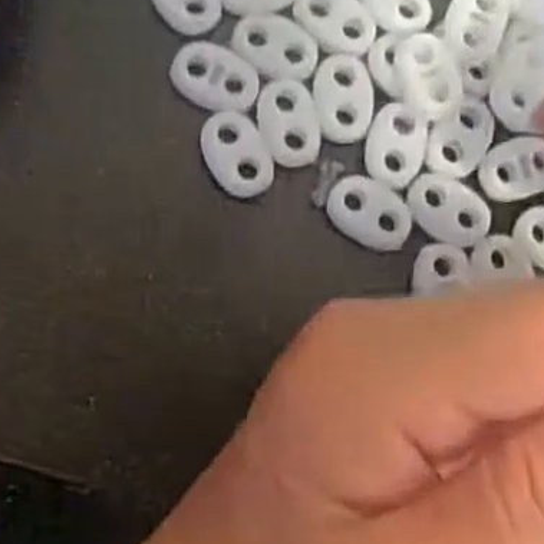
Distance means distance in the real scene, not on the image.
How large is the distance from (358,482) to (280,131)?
0.109 metres

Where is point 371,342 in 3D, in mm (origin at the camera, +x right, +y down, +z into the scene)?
(17, 12, 162)

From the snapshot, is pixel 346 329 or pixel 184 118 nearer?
pixel 346 329

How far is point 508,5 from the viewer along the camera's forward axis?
0.242m

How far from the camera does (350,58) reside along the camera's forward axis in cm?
24.2

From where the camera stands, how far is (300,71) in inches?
9.42

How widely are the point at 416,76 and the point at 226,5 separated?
5.2 cm

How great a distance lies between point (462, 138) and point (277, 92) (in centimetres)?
4.9

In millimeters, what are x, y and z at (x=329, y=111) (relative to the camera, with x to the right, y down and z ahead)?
(15, -41, 239)

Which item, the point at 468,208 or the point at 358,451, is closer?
the point at 358,451

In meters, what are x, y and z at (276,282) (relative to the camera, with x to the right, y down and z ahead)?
(0.001, 0.003, 0.238)

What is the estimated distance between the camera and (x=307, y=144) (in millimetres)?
237

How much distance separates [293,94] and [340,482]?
11.6 cm

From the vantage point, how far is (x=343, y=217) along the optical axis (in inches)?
9.28

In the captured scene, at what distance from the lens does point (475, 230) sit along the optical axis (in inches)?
9.44

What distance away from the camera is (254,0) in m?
0.241

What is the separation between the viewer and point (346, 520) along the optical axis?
15.5 cm

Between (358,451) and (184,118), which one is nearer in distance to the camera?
(358,451)

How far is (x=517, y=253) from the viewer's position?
0.239m

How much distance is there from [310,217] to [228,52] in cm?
4.7
